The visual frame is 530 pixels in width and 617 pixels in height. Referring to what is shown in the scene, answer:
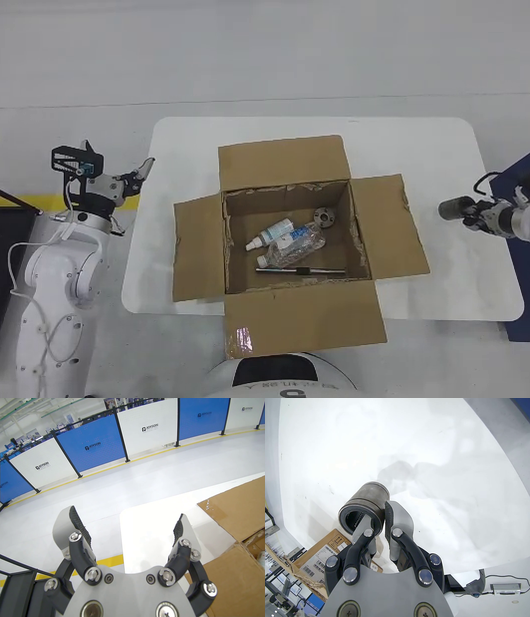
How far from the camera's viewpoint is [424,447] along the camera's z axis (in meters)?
0.153

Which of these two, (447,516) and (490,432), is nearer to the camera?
(490,432)

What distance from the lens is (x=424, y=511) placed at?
0.205 meters

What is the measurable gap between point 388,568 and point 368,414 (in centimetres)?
41.7

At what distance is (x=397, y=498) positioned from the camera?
0.697 feet

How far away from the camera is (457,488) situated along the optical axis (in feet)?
0.546

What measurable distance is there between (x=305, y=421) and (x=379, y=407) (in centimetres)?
18.1

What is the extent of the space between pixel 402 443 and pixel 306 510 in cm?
42.9

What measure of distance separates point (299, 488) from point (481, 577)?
1.107m

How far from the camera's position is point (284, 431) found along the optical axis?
8.69 inches

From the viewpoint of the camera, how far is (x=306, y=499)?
337 mm

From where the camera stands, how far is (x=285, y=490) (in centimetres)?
35.9

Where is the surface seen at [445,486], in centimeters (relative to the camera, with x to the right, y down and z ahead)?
(7.8, -3.5, 17.0)

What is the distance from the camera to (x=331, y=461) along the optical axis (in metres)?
0.222

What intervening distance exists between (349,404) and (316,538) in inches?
21.58

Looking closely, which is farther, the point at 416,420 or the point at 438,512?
the point at 438,512

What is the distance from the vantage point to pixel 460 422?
12.7cm

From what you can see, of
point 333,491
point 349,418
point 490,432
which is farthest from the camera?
point 333,491

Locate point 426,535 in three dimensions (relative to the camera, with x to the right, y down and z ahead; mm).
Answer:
(61, 62, 232)

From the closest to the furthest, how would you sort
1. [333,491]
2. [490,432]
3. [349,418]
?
[490,432] → [349,418] → [333,491]

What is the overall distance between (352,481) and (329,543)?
0.782 ft

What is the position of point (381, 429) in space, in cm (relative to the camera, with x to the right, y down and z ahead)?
(-2.8, -12.7, 15.9)
